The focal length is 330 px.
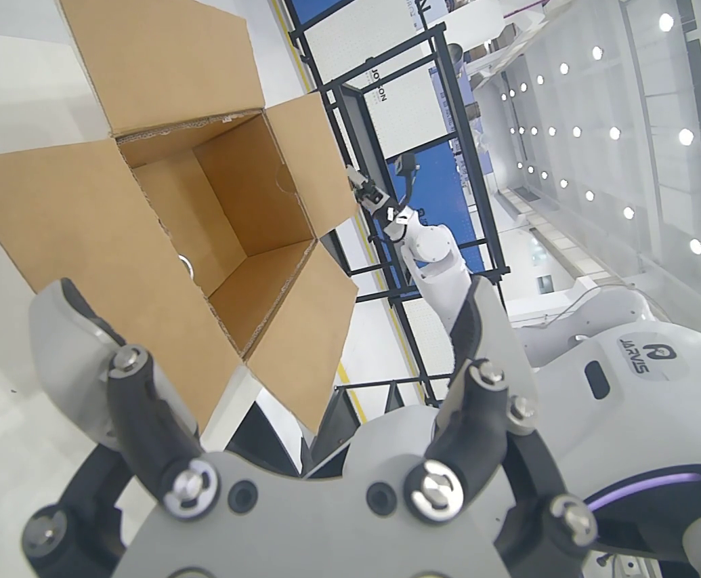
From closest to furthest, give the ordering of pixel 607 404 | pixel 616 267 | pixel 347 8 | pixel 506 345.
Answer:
pixel 506 345, pixel 607 404, pixel 347 8, pixel 616 267

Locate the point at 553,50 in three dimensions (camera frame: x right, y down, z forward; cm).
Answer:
(302.7, -351.3, 468.1)

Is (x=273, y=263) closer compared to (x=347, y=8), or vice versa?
(x=273, y=263)

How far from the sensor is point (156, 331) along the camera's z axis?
0.218 m

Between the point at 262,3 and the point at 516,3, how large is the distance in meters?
3.221

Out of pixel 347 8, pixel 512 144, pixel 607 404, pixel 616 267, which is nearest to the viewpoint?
pixel 607 404

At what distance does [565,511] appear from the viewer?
0.070 m

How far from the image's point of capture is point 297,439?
3.612 ft

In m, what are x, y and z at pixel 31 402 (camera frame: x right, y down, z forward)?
(-0.293, 0.106, 0.261)

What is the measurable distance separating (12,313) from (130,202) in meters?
0.177

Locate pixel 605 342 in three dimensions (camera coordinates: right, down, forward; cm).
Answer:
(36.4, 7.6, 49.1)

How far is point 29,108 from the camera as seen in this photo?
28.7cm

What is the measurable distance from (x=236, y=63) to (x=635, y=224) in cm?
571.8

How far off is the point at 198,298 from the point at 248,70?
1.114 ft

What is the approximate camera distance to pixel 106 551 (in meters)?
0.064

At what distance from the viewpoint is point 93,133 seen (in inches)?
13.95

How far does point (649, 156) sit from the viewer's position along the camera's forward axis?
12.914 ft

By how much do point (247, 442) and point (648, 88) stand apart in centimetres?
533.6

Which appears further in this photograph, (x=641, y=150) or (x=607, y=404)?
(x=641, y=150)

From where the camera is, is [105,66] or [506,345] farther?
[105,66]

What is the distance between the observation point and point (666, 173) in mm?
3804

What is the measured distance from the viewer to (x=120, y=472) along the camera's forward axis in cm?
8.0

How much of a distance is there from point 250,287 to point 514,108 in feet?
21.990
